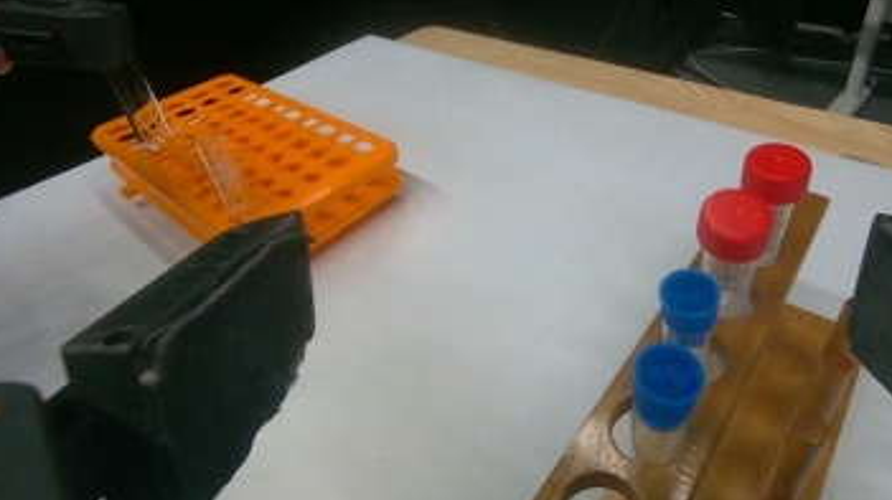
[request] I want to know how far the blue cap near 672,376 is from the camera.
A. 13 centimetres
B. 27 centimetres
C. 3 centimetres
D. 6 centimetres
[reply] A
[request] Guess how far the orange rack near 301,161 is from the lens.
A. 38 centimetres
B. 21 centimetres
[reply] A
